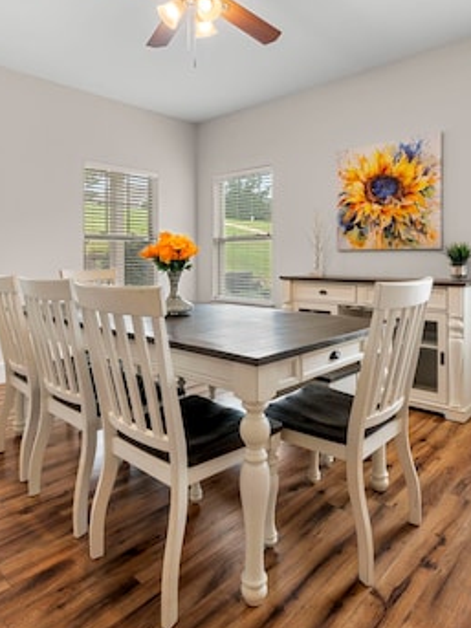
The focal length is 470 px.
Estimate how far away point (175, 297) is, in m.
2.44
